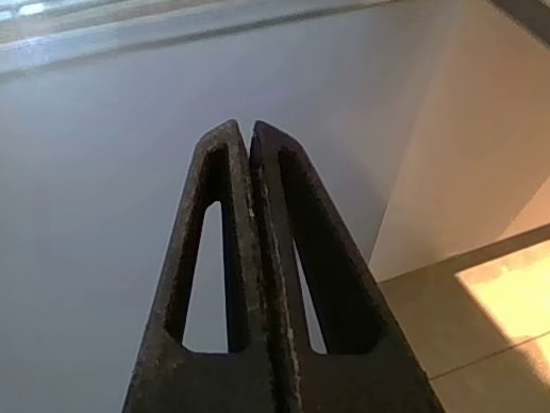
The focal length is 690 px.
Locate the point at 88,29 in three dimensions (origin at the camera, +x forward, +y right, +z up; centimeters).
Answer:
(52.6, -14.9, 14.1)

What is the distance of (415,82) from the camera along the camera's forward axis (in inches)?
30.28

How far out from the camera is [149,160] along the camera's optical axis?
0.66 meters

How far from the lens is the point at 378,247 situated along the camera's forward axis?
1138 mm

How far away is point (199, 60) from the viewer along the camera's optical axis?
0.60 meters

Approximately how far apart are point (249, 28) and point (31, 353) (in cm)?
47.1

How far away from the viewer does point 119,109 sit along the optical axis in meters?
0.60

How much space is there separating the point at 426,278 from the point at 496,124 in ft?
1.51

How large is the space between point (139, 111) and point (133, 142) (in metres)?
0.04

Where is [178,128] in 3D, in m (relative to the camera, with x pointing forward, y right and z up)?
(0.650, -0.095, 0.076)

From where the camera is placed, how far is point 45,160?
0.60m

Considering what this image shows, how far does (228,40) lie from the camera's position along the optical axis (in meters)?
0.61

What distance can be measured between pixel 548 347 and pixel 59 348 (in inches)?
36.64

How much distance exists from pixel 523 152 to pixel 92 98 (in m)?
0.80

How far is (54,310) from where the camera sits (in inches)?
29.91

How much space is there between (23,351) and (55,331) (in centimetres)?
4.6

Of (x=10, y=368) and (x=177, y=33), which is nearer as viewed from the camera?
(x=177, y=33)

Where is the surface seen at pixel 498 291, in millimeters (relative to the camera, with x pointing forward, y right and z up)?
(1424, 427, -161)

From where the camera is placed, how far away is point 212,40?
0.60m
